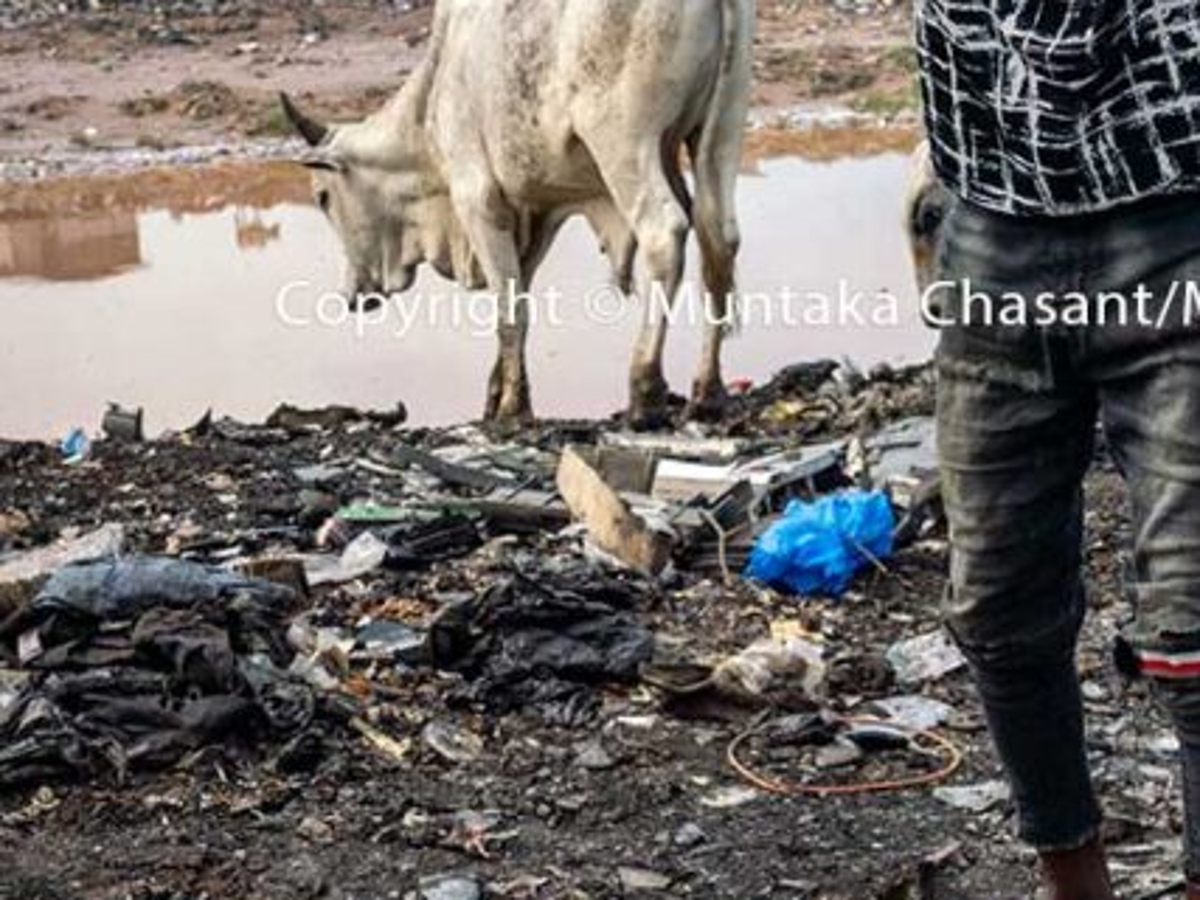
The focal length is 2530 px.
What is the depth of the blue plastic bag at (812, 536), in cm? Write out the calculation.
Endpoints: (753, 542), (896, 541)
Actual span ≈ 33.5 cm
Span in pixels = √((896 - 753)² + (542 - 541)²) = 143 px
Distance = focal length × actual span / span in pixels = 2530 × 33.5 / 143 = 592.7 cm
